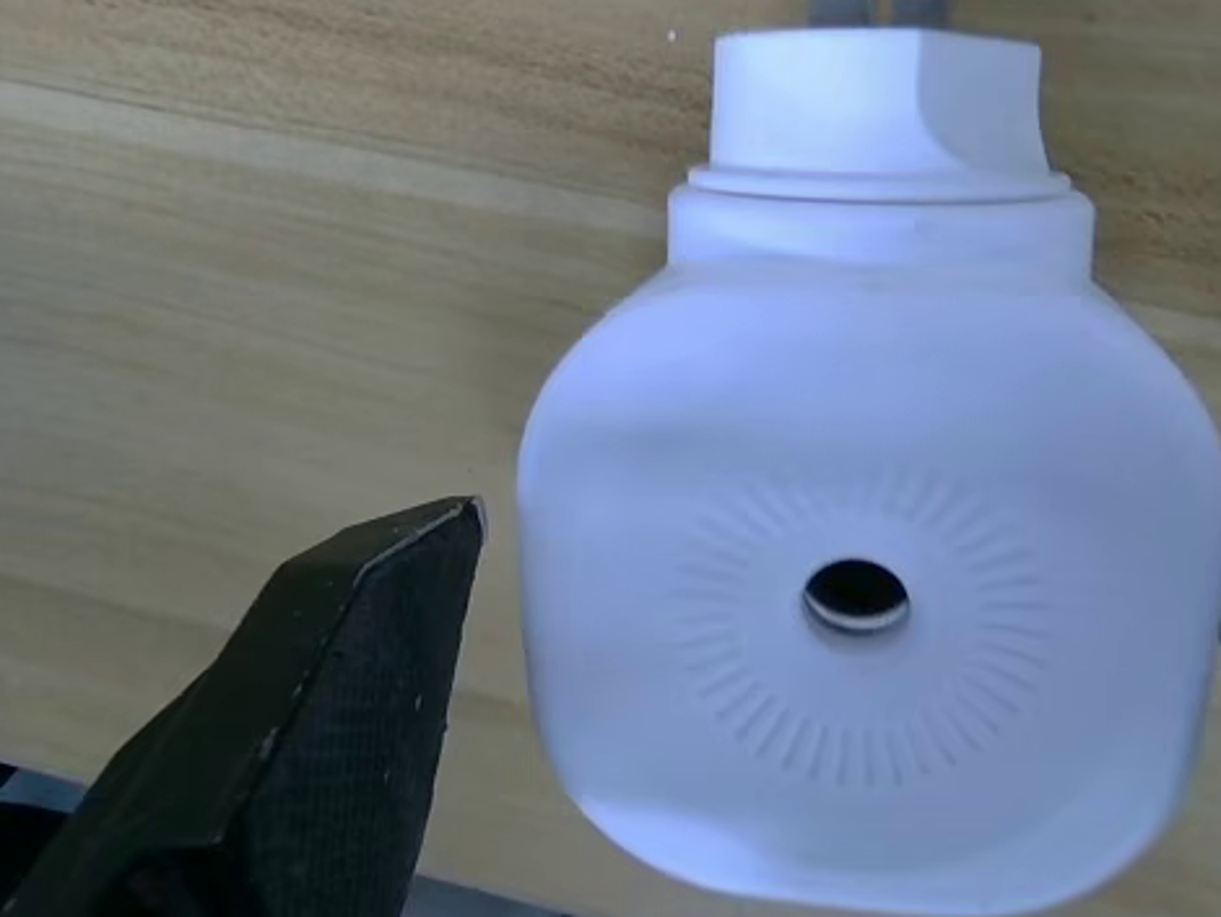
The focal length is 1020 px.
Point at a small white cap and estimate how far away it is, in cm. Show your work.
Position in the image: (913, 115)
Edge pixels: (713, 115), (1037, 115)
Size in the image = 1037 - 713 = 324 px
Actual size ≈ 2.6 cm
Distance from the camera = focal length · actual size / size in the image = 1020 · 2.6 / 324 = 8.2 cm
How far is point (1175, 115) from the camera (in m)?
0.107
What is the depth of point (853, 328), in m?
0.073
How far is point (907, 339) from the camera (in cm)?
7.3
